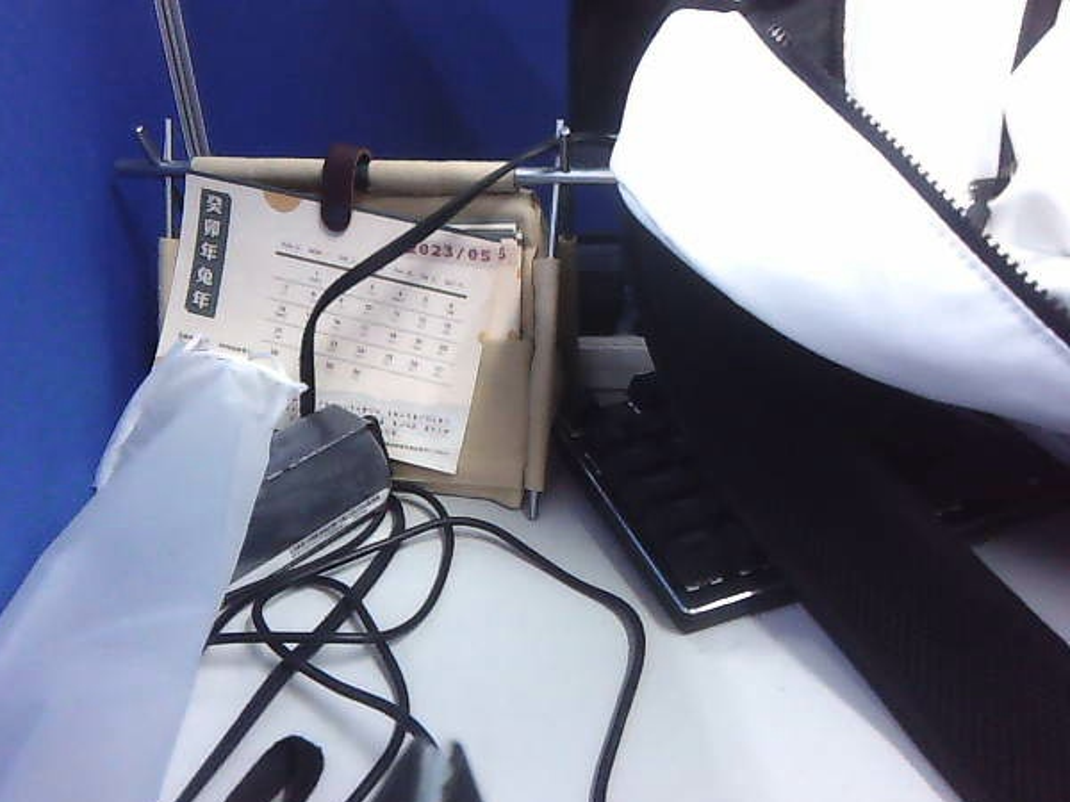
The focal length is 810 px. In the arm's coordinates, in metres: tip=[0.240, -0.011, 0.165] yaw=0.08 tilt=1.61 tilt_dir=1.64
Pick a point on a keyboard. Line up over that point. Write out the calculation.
Keyboard: at (669, 501)
Spot straight below the gripper: below the picture
Offset right in the picture ≈ 0.068 m
Offset up in the picture ≈ 0.235 m
Picture right, in the arm's axes = (cos(yaw), sin(yaw)) = (cos(0.08), sin(0.08)) = (0.997, 0.080)
Picture up, in the arm's axes = (-sin(yaw), cos(yaw)) = (-0.080, 0.997)
Move = offset right * picture right + offset up * picture up = 0.068 * (0.997, 0.080) + 0.235 * (-0.080, 0.997) = (0.049, 0.240) m
Target = tip + move = (0.240, -0.011) + (0.049, 0.240) = (0.289, 0.229) m
Distance to move = sqrt(0.049^2 + 0.240^2) = 0.245 m
Already lined up (within 0.02 m)? 0.245 >= 0.02, so no
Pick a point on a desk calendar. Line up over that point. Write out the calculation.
Desk calendar: at (359, 321)
Spot straight below the gripper: below the picture
Offset right in the picture ≈ -0.072 m
Offset up in the picture ≈ 0.312 m
Picture right, in the arm's axes = (cos(yaw), sin(yaw)) = (cos(0.08), sin(0.08)) = (0.997, 0.080)
Picture up, in the arm's axes = (-sin(yaw), cos(yaw)) = (-0.080, 0.997)
Move = offset right * picture right + offset up * picture up = -0.072 * (0.997, 0.080) + 0.312 * (-0.080, 0.997) = (-0.097, 0.305) m
Target = tip + move = (0.240, -0.011) + (-0.097, 0.305) = (0.143, 0.294) m
Distance to move = sqrt((-0.097)^2 + 0.305^2) = 0.320 m
Already lined up (within 0.02 m)? 0.320 >= 0.02, so no
